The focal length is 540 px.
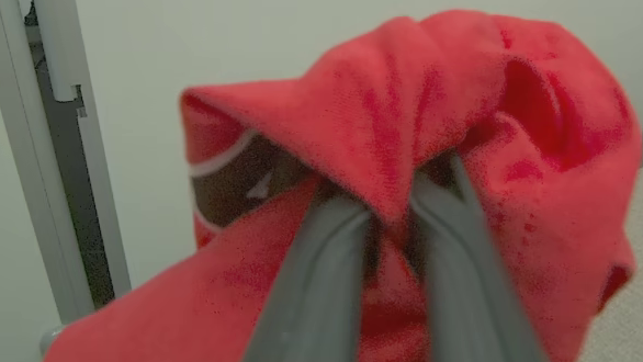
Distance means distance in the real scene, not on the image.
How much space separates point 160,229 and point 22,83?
0.21 metres

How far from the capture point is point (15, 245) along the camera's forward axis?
0.57 meters

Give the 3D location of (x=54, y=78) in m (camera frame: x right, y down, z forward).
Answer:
(-0.245, -0.096, 0.521)

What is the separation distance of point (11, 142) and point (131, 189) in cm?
12.0

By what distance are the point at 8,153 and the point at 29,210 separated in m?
0.06

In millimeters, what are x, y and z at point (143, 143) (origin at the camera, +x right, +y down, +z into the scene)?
(-182, -41, 584)

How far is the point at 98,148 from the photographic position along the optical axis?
0.57m

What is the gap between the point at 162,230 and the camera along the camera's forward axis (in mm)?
639

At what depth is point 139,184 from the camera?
0.60 meters

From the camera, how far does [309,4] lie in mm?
597

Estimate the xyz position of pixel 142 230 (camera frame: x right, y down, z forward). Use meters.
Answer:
(-0.192, 0.051, 0.628)

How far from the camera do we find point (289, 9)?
588 mm

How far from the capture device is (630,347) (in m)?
0.38

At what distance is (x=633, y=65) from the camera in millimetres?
953

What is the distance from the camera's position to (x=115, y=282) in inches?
25.24

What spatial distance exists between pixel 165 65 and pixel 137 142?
8.5 cm
